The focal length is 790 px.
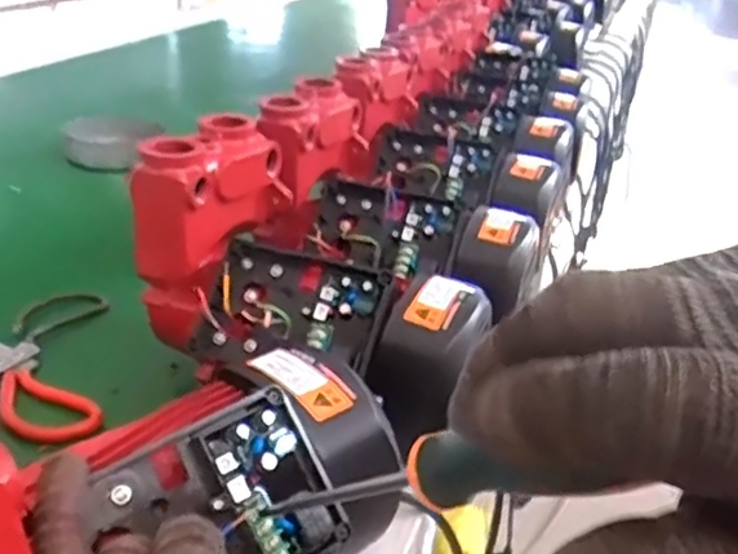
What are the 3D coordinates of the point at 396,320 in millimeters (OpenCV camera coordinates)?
(18, 29, 523)

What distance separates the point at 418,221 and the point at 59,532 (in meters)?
0.408

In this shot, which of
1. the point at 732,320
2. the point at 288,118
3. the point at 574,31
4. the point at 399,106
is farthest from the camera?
the point at 574,31

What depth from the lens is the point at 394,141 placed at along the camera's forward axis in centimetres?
82.9

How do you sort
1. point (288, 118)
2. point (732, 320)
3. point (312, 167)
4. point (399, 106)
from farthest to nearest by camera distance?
1. point (399, 106)
2. point (312, 167)
3. point (288, 118)
4. point (732, 320)

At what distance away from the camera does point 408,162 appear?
0.819 metres

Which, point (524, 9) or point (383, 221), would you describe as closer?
point (383, 221)

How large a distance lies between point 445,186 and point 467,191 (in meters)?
0.026

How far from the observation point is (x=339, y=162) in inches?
29.53

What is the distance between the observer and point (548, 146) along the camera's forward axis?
0.926m

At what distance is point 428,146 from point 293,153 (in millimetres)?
222

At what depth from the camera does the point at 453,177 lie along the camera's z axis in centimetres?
79.9

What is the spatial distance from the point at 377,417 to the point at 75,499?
163mm

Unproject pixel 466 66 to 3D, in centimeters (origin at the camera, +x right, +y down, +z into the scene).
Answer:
(13.6, -29.4, 111.6)

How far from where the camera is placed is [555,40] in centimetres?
151.9

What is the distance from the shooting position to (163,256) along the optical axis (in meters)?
0.550

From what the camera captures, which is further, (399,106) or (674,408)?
(399,106)

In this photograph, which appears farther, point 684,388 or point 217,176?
point 217,176

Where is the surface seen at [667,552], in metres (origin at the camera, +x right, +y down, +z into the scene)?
(0.063, 0.058, 0.165)

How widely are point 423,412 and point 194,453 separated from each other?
18.8 centimetres

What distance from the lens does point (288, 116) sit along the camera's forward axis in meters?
0.642

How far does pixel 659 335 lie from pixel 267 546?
25.1 cm

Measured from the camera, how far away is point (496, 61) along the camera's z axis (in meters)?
1.227
